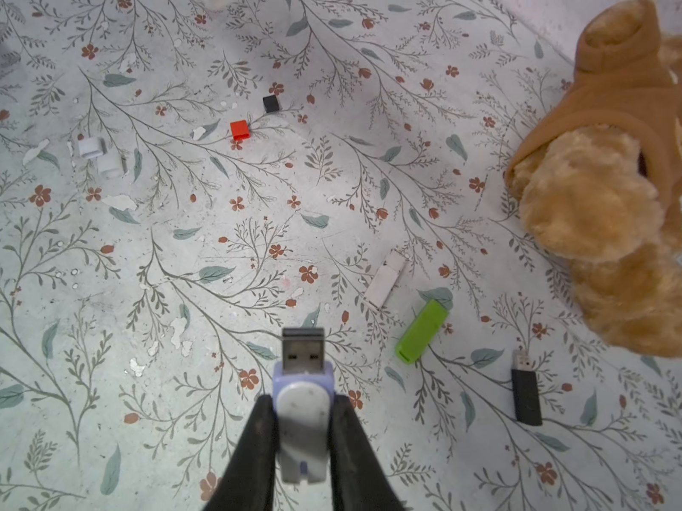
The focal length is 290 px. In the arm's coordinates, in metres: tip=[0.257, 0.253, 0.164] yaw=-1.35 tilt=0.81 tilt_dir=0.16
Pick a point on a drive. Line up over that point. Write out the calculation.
Drive: at (302, 414)
Where the gripper would land: (304, 413)
Gap right in the image ≈ -0.002 m
Gap up in the image ≈ 0.000 m
Image right, in the arm's axes = (cos(yaw), sin(yaw)) = (cos(-1.35), sin(-1.35)) = (0.219, -0.976)
Image up, in the arm's axes = (-sin(yaw), cos(yaw)) = (0.976, 0.219)
Move = gap right · image right + gap up · image up = -0.002 · (0.219, -0.976) + 0.000 · (0.976, 0.219) = (0.000, 0.002) m
Goal = tip + move = (0.257, 0.253) + (0.000, 0.002) = (0.257, 0.255) m
Distance to move = √(0.000² + 0.002²) = 0.002 m
Lined up before the move (within 0.02 m)? 0.002 < 0.02, so yes
